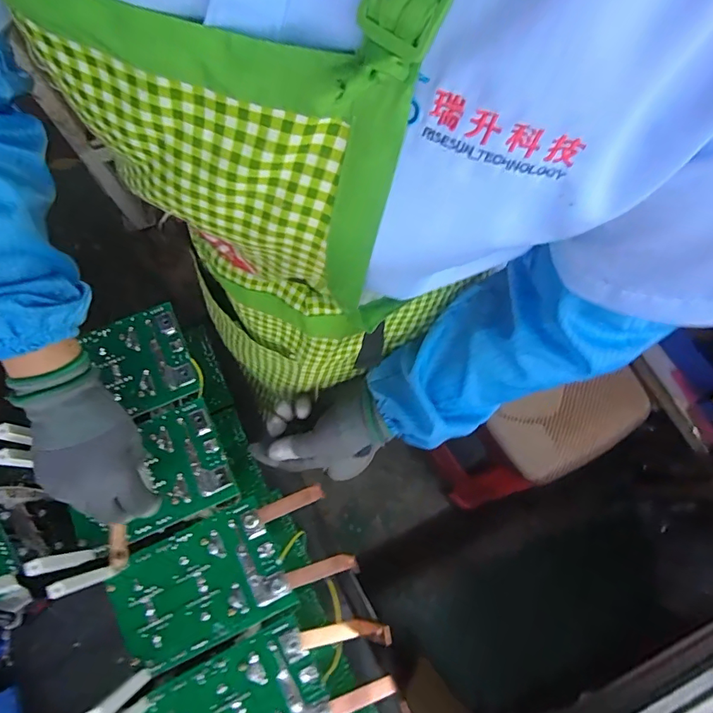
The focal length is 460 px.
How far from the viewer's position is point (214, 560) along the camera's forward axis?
44.0 cm

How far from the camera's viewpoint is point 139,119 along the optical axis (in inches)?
8.05

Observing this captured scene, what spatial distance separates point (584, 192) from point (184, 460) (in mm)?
422

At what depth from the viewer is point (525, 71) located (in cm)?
15.7

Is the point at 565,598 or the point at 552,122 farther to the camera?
the point at 565,598

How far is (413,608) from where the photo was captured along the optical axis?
1163mm

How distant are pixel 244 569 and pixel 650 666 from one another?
1.835 ft

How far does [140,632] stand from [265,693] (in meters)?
0.133

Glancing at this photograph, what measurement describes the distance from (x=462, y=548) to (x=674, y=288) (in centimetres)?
117.3

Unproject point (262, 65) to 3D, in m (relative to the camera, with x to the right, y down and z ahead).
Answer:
(-0.034, -0.105, 0.172)

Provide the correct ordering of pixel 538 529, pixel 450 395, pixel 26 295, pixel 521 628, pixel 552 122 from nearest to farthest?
pixel 552 122 → pixel 26 295 → pixel 450 395 → pixel 521 628 → pixel 538 529

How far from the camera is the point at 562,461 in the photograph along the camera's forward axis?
82.9cm

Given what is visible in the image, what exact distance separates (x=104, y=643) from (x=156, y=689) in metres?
0.201

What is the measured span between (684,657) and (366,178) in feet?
2.380

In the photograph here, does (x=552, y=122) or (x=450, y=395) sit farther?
(x=450, y=395)

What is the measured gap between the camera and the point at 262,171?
20.7cm

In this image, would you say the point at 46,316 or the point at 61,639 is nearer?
the point at 46,316

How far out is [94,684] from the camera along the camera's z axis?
20.53 inches

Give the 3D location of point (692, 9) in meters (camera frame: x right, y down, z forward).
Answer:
(0.094, -0.097, 0.141)

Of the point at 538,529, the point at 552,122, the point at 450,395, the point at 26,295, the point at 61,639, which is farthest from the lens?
the point at 538,529

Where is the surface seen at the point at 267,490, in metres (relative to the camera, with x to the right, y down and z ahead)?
(-0.110, 0.165, 0.547)

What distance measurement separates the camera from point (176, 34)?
0.552 ft

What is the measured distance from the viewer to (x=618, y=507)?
4.114ft
